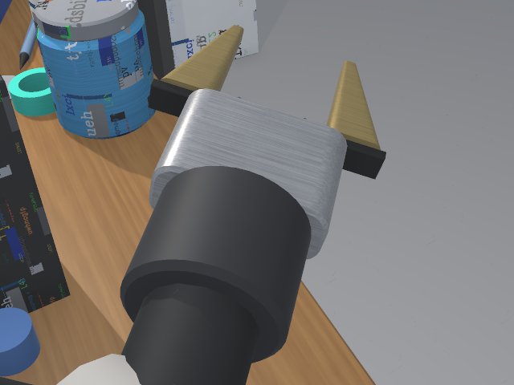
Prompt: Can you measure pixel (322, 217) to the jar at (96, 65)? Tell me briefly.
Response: Looks like 29.6 cm.

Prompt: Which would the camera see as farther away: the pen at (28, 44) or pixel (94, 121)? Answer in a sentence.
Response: The pen at (28, 44) is the more distant one.

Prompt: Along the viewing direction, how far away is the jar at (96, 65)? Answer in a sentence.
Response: It's about 56.7 cm away.

